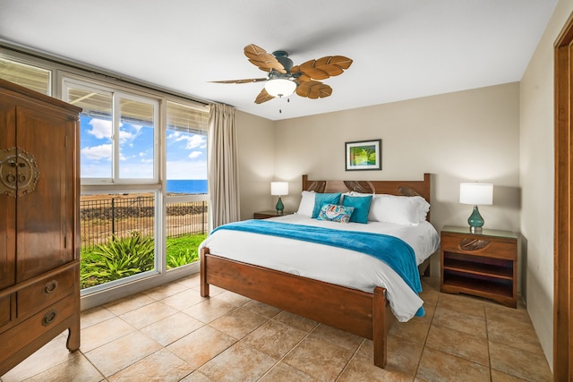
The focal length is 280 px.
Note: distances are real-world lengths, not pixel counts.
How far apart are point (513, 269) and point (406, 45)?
2438 millimetres

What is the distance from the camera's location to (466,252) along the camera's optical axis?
9.92 ft

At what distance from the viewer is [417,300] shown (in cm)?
203

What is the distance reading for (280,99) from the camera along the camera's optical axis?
3932 mm

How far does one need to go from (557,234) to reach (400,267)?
3.18ft

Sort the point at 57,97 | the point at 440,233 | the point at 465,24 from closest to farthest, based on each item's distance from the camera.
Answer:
the point at 465,24 → the point at 57,97 → the point at 440,233

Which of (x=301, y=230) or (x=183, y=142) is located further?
(x=183, y=142)

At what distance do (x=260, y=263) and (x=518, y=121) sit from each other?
336 centimetres

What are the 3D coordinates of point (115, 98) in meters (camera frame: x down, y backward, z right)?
(-1.04, -3.10, -1.93)

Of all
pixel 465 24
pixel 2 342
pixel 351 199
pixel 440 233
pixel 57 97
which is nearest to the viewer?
pixel 2 342

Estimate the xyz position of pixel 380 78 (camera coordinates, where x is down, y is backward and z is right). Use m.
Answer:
(-1.27, -3.11, 1.07)

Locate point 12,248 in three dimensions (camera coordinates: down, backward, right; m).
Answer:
(0.34, -1.66, -1.65)

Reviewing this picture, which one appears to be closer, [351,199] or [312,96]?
[312,96]

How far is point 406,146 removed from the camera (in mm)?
3918

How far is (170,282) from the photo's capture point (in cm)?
362

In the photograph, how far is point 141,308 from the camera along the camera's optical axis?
9.37 ft

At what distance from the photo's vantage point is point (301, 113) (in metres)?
4.71

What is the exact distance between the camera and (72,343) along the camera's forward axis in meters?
2.09

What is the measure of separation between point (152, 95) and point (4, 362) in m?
2.83

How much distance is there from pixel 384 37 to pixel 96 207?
11.9 ft

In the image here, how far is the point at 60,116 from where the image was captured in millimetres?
1992

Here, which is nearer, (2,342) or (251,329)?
(2,342)

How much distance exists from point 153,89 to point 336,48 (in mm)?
2315
